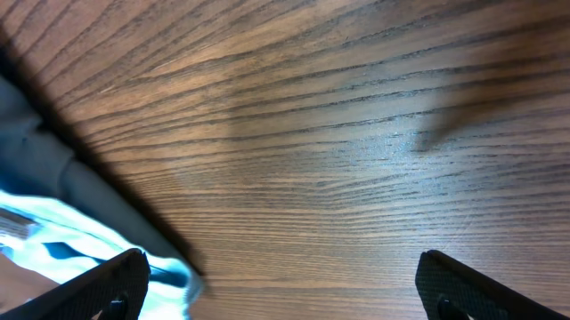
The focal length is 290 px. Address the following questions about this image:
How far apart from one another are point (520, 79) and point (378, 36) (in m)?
0.042

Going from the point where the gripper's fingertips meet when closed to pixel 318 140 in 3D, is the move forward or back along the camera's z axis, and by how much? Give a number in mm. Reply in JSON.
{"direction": "forward", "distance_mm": 25}

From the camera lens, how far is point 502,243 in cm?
12.4

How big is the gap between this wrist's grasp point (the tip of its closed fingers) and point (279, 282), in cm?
13.6

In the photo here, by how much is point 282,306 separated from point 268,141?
0.584 feet

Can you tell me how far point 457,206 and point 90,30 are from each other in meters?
0.171

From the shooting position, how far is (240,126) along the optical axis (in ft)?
0.422

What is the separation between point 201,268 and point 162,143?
14.1 centimetres

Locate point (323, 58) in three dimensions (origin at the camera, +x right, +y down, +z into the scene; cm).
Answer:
(1.4, -3.4, 9.7)

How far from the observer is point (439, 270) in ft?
0.271

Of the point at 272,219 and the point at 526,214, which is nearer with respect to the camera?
the point at 526,214

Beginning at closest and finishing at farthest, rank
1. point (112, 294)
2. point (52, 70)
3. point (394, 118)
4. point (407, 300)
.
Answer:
1. point (112, 294)
2. point (394, 118)
3. point (52, 70)
4. point (407, 300)

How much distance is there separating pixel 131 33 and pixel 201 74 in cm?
3.2

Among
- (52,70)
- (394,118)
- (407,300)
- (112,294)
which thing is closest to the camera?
(112,294)

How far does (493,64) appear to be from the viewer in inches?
3.24

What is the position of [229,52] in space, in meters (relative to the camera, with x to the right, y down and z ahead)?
(-0.020, -0.040, 0.107)

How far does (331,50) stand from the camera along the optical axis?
3.72 inches

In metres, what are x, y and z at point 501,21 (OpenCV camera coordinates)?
(0.058, -0.036, 0.076)

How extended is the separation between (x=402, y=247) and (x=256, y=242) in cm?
8.9

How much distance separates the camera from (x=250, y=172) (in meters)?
0.147

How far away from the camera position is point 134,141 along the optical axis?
16.1 cm

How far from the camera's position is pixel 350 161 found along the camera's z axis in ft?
0.400

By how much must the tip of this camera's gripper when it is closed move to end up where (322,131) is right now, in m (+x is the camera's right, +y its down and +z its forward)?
(0.016, -0.046, 0.022)

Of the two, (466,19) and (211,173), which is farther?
(211,173)

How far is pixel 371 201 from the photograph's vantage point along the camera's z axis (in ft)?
0.436

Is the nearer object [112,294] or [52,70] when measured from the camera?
[112,294]

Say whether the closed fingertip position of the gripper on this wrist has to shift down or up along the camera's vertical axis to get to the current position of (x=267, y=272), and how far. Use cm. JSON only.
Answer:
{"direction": "down", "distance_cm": 4.9}
